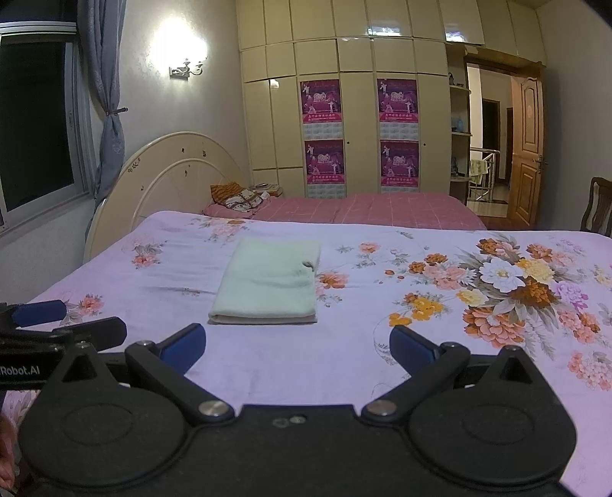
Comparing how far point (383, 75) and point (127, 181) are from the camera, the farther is point (383, 75).
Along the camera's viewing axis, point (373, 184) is 9 ft out.
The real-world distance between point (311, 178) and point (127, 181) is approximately 6 ft.
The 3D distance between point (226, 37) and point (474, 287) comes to 9 ft.
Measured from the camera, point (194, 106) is 6 ft away.
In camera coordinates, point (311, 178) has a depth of 9 ft.
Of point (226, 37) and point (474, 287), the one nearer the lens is point (474, 287).
